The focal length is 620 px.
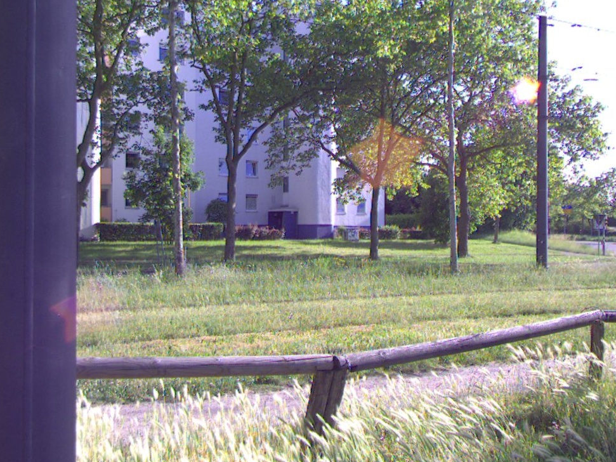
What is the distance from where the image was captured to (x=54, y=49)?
1.87 metres

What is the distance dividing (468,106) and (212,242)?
15727mm

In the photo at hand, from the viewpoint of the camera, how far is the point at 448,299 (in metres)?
11.3

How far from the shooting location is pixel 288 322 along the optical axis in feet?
28.7

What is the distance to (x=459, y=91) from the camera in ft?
120

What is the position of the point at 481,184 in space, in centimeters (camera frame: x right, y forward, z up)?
(1145, 4213, 297)

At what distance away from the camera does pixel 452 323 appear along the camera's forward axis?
8.89 metres

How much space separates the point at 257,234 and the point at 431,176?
48.4ft

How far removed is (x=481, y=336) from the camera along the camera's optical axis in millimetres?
7897

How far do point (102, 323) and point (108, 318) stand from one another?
26 centimetres

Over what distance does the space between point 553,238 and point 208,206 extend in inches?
1230

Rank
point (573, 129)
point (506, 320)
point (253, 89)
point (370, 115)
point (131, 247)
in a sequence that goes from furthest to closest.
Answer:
1. point (370, 115)
2. point (573, 129)
3. point (131, 247)
4. point (253, 89)
5. point (506, 320)

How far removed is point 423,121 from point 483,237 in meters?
25.2

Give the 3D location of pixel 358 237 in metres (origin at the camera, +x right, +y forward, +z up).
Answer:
(3.64, 46.28, -0.49)

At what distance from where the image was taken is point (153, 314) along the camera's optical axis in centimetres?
845

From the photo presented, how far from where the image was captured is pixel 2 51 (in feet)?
5.68

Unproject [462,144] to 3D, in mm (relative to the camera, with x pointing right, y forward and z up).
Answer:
(9792, 40438, 5297)

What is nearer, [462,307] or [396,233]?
[462,307]

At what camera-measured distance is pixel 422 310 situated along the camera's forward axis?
999 cm

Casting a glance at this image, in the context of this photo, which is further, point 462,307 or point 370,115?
point 370,115

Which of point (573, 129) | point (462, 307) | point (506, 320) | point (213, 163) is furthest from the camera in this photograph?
point (213, 163)

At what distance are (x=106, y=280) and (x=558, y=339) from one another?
7759 millimetres

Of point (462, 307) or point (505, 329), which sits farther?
point (462, 307)
